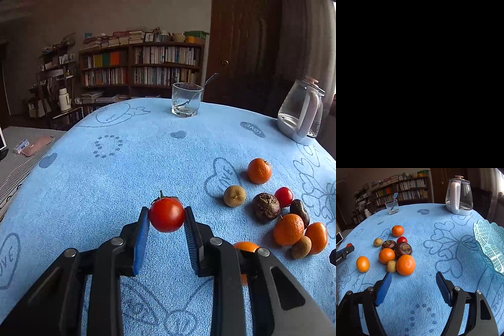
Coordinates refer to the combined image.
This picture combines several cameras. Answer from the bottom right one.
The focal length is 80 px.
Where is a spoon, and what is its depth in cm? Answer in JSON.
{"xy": [392, 207], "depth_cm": 37.8}
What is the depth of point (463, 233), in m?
0.21
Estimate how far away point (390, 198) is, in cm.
168.8
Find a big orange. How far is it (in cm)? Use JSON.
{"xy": [405, 265], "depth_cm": 14.4}
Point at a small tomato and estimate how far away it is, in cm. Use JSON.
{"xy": [402, 240], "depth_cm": 20.5}
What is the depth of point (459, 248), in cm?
17.8
